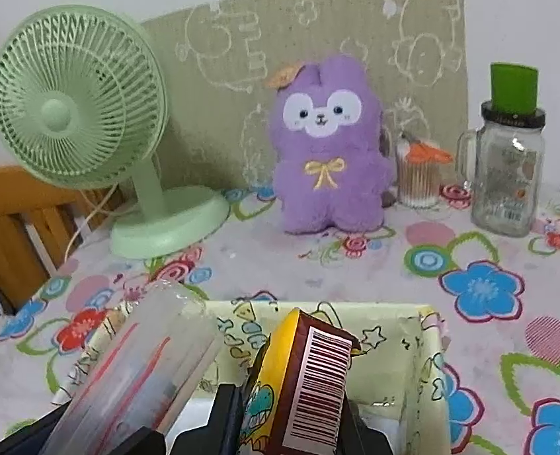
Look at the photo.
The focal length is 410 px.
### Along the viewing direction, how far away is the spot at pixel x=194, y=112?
roughly 0.583 metres

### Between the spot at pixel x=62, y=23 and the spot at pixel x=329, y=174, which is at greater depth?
the spot at pixel x=329, y=174

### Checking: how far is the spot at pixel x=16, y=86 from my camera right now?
roughly 0.352 metres

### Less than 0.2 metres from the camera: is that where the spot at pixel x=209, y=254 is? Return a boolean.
false

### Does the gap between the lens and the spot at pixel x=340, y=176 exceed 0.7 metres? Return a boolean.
false

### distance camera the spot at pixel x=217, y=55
roughly 0.531 metres

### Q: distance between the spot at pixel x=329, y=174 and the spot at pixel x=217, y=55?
roughly 0.248 metres

